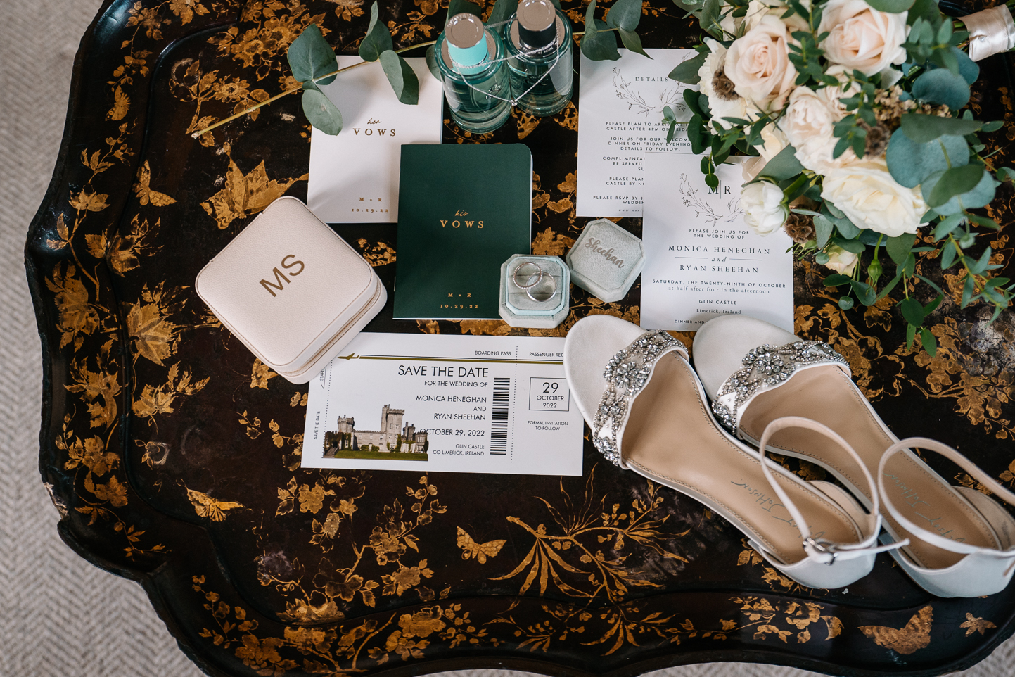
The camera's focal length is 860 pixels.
What distance separates the teal velvet ring box near (606,260) from the camera? In cm, please. Format: JSON -> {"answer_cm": 64}
At what distance from the camera does the clear glass perfume bottle near (540,56) appear? In cm, please. Format: JSON -> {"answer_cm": 61}
Could you work out the distance between the clear glass perfume bottle near (540,56) and the green vow book near (459,226)? In cm, please. Format: JSON -> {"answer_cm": 14}
If I'm looking through this camera, how far away is the green vow book? In cm, please. Format: JSON -> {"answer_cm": 66}
Looking at this photo, what's the depth of the white leather jewelry case? In cm, please. Format: JSON -> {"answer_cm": 60}
camera to the surface at (667,387) distance pls
In cm, please. Format: JSON -> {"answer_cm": 67}
How far from the camera would you say the surface at (427,452) is? In cm, please. Format: JSON -> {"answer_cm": 64}
